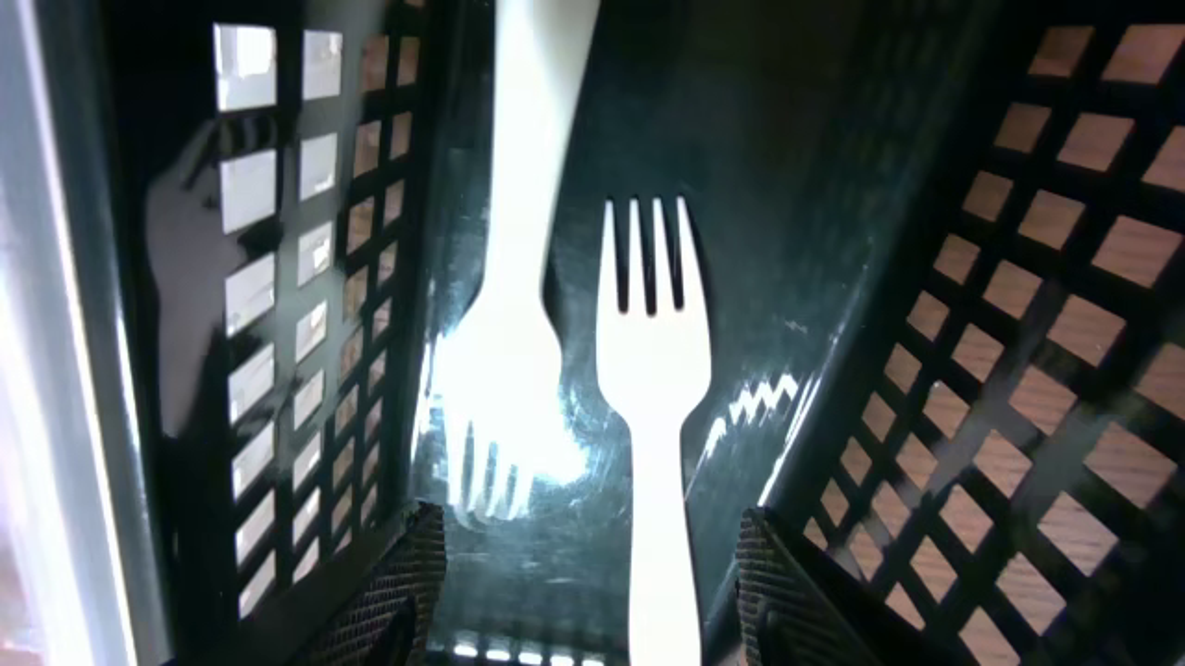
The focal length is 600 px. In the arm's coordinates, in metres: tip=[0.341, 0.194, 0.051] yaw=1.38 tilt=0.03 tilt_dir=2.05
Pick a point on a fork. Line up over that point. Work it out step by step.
Fork: pixel (652, 345)
Spot straight below the gripper: (581, 379)
Error right in the picture ≈ 0.018 m
Error up in the picture ≈ 0.009 m
Picture right, in the arm's axes = (cos(yaw), sin(yaw)) = (cos(1.38), sin(1.38)) = (0.190, 0.982)
Picture up, in the arm's axes = (-sin(yaw), cos(yaw)) = (-0.982, 0.190)
Move = error right × picture right + error up × picture up = 0.018 × (0.190, 0.982) + 0.009 × (-0.982, 0.190) = (-0.005, 0.019) m
New position = tip + move = (0.341, 0.194) + (-0.005, 0.019) = (0.336, 0.213) m
Distance to move = √((-0.005)² + 0.019²) = 0.01965 m
Lined up before moving (within 0.02 m)? 0.01965 < 0.02, so yes
